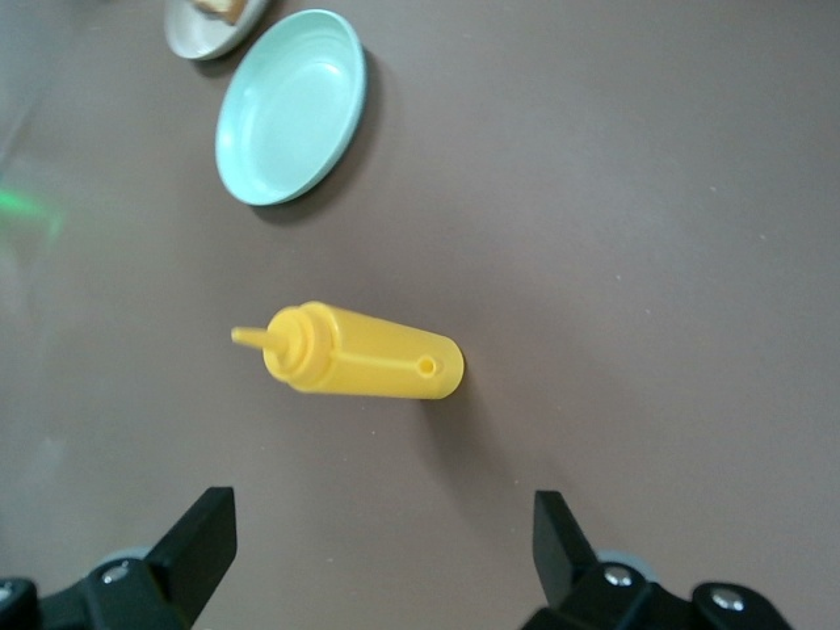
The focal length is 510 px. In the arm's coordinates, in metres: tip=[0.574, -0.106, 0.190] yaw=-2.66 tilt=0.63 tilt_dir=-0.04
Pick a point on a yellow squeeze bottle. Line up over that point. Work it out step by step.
Yellow squeeze bottle: at (322, 348)
Spot straight below the gripper: (562, 455)
Gap right in the image ~ -0.073 m
Gap up in the image ~ 0.061 m
Image right, in the arm's axes = (cos(yaw), sin(yaw)) = (cos(-2.66), sin(-2.66)) = (-0.886, -0.463)
Image up, in the arm's axes = (-sin(yaw), cos(yaw)) = (0.463, -0.886)
Move = gap right * image right + gap up * image up = -0.073 * (-0.886, -0.463) + 0.061 * (0.463, -0.886) = (0.093, -0.020) m
Goal = tip + move = (0.574, -0.106) + (0.093, -0.020) = (0.667, -0.126) m
Length of the move = sqrt(0.093**2 + (-0.020)**2) = 0.095 m
Lined up before the move (within 0.02 m)? 0.095 >= 0.02, so no
